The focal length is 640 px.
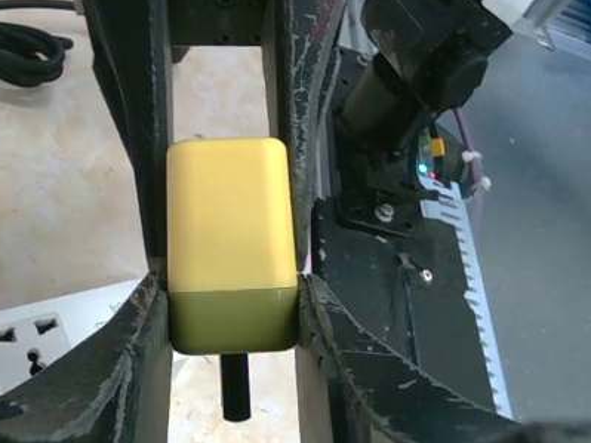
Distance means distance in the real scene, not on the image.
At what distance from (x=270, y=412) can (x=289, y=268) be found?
9.42 inches

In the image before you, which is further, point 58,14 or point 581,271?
point 581,271

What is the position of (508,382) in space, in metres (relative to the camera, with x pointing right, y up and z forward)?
(0.137, -0.105, 0.432)

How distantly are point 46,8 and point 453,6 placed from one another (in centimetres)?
29.1

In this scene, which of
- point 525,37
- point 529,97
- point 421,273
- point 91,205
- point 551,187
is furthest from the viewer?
point 525,37

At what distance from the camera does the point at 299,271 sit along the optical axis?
14.4 cm

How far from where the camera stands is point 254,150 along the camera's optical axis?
0.133m

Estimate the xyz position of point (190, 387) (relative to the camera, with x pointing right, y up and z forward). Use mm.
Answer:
(-57, -88, 339)

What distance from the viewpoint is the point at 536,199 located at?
572mm

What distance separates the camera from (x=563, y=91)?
28.14 inches

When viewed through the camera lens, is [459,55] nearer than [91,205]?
No

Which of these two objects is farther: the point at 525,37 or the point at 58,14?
the point at 525,37

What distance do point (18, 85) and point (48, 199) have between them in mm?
86

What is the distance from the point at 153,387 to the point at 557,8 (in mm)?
756

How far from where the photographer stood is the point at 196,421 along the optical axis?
329 mm

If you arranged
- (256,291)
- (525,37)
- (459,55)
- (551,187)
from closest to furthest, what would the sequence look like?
(256,291)
(459,55)
(551,187)
(525,37)

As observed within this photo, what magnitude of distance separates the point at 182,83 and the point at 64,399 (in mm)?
420

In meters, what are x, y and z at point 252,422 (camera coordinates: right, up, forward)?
(-0.024, -0.107, 0.343)

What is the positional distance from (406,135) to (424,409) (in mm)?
418

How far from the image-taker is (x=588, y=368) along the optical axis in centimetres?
47.2

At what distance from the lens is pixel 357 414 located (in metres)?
0.084

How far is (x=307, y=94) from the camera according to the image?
0.146 m

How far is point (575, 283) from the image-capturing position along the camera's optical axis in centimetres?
52.3
